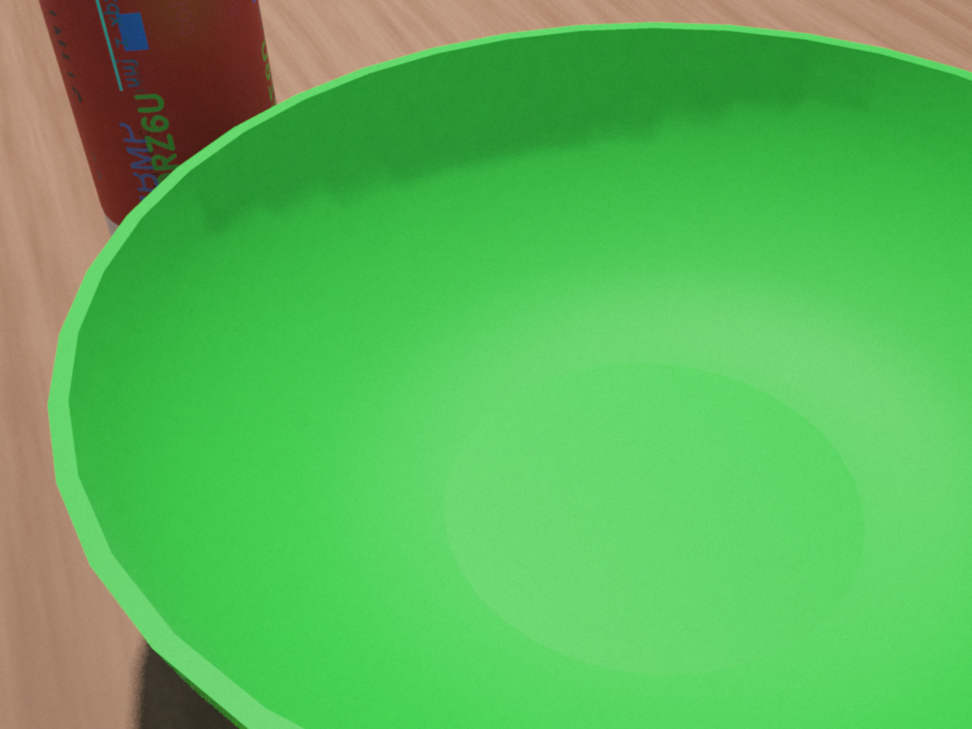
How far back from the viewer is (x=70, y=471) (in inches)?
6.39

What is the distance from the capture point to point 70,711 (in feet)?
0.647

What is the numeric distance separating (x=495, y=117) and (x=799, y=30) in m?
0.163

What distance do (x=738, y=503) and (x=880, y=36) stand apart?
0.718 feet

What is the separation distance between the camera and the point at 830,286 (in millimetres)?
254

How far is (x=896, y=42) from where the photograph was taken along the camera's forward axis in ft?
1.221

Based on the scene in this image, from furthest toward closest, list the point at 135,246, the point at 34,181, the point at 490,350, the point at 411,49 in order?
the point at 411,49 → the point at 34,181 → the point at 490,350 → the point at 135,246

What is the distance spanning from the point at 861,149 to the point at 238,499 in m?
0.152

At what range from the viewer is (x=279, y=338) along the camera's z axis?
234 mm

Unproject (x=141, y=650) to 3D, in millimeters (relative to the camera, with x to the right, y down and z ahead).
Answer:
(-61, 51, 206)

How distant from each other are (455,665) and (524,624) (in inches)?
0.59

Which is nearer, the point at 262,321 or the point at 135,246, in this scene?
the point at 135,246

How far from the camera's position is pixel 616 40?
262 millimetres

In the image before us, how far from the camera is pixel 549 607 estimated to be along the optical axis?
8.06 inches

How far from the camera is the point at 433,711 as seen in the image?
181mm

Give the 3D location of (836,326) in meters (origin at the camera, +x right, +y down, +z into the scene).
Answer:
(0.075, -0.008, 0.250)

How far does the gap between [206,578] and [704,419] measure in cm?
10.8

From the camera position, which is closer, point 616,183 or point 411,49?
point 616,183

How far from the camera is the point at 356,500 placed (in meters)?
0.222

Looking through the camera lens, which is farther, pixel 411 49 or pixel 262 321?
pixel 411 49

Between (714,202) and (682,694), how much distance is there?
12.1 centimetres

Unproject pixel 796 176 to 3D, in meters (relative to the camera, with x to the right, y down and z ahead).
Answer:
(0.070, -0.042, 0.261)

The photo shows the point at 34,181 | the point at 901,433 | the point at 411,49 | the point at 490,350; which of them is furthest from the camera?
the point at 411,49
